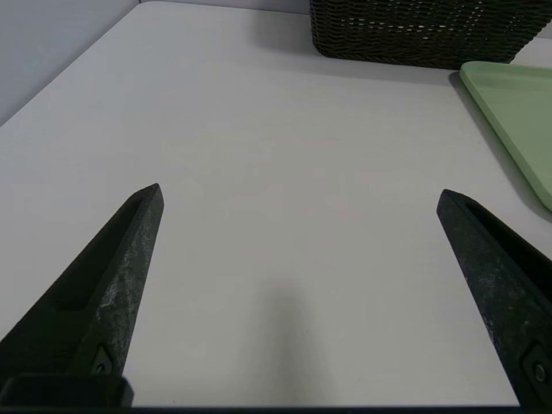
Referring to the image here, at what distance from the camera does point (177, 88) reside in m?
0.37

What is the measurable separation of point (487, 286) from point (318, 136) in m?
0.24

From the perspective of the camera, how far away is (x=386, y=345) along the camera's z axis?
18.5 cm

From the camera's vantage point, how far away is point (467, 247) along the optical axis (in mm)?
105

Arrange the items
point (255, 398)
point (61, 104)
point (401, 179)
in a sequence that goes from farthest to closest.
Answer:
point (61, 104) → point (401, 179) → point (255, 398)

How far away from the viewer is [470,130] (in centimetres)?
34.5

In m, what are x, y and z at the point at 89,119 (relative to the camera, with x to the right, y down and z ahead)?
(-0.161, -0.076, 0.316)

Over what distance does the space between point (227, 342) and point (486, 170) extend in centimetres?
24.9

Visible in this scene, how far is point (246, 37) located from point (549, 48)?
17.39 inches

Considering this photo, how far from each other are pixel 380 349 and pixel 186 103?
0.892 ft

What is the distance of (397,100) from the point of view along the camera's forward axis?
0.38 m

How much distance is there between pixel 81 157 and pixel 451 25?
0.39 meters

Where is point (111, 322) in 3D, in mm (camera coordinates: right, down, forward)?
(-35, 25, 78)

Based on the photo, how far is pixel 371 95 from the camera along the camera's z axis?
0.38 m

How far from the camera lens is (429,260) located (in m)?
0.23

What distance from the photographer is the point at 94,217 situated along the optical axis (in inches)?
9.18

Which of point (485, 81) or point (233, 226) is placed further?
point (485, 81)

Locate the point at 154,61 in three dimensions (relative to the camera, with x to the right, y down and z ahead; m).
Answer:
(-0.135, -0.161, 0.408)

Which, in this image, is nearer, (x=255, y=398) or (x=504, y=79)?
(x=255, y=398)

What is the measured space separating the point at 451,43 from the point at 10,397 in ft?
1.58

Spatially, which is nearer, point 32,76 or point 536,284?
point 536,284

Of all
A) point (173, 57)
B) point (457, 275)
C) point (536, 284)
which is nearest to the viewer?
point (536, 284)

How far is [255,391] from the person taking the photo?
0.17 meters
